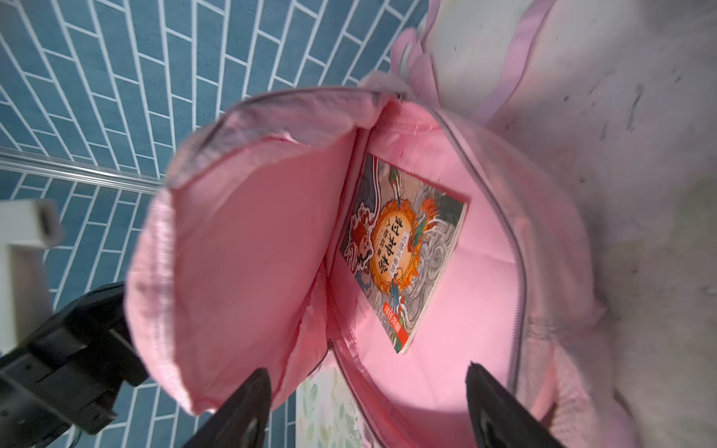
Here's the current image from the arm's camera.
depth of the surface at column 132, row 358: 168 mm
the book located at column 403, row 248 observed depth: 220 mm
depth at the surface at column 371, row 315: 251 mm
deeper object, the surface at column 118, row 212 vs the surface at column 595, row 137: the surface at column 118, row 212
